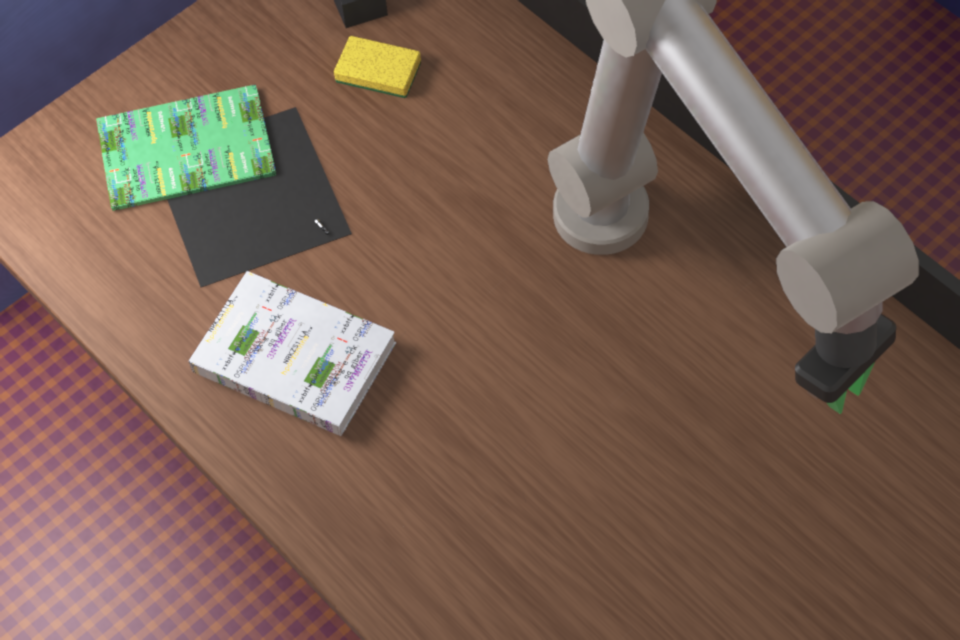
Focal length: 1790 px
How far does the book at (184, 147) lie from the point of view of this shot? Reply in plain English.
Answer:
The book at (184, 147) sits 2.7 metres from the camera.
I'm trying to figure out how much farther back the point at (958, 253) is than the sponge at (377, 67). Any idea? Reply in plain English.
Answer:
Relative to the camera, the point at (958, 253) is deeper than the sponge at (377, 67) by 0.5 metres.
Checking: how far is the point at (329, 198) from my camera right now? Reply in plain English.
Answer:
The z-distance from the camera to the point at (329, 198) is 2.6 metres.
